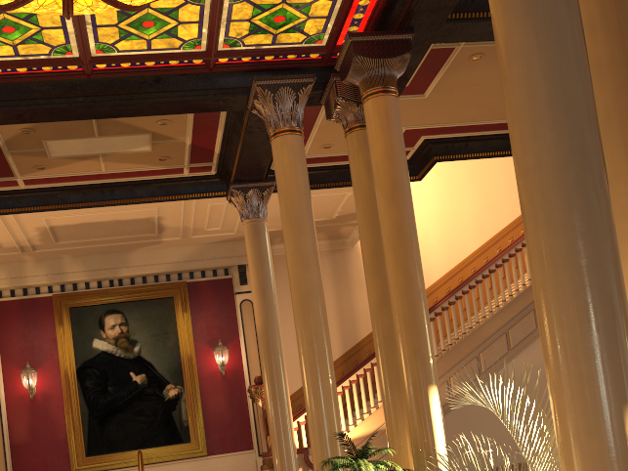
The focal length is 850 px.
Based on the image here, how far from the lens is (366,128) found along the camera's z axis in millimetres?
8752

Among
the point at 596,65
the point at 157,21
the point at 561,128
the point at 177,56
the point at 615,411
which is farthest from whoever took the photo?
the point at 177,56

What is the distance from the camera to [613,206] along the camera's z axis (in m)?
4.38

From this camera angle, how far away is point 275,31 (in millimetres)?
8985

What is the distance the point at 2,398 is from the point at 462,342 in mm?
8486

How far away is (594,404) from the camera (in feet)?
10.2

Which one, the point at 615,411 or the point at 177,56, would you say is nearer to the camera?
the point at 615,411

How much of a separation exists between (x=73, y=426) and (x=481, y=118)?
9.22m

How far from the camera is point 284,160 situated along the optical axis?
9.21 meters

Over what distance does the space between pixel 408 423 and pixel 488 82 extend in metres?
4.89

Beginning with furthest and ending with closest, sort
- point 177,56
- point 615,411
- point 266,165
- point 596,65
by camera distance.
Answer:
1. point 266,165
2. point 177,56
3. point 596,65
4. point 615,411

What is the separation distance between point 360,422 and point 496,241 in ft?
22.5

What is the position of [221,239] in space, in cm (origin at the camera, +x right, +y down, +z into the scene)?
(-178, 11, 1664)

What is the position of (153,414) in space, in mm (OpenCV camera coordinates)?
(-3033, 3418, 16033)

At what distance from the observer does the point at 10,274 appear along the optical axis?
16.0 metres

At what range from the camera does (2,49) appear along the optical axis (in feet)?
28.1

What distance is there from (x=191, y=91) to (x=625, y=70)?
5.81m

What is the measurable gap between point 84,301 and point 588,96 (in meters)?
14.1

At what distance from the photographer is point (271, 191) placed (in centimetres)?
1238

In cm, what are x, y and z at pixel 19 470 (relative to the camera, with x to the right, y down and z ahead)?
(-542, 433, 1537)

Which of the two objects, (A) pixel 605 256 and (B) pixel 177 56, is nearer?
(A) pixel 605 256

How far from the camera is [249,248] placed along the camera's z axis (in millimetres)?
12245

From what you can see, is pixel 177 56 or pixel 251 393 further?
pixel 251 393
